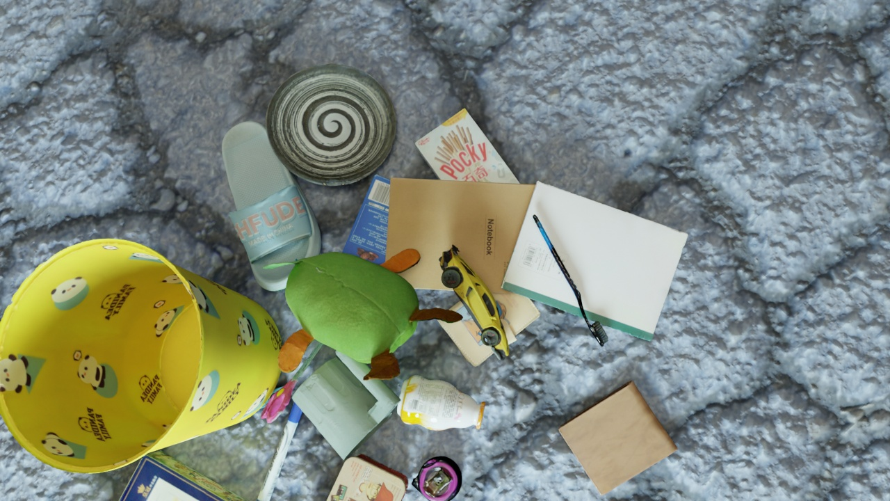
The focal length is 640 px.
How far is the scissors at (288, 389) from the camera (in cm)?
84.4
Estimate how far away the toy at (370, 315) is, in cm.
77.4
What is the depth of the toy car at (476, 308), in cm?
79.5
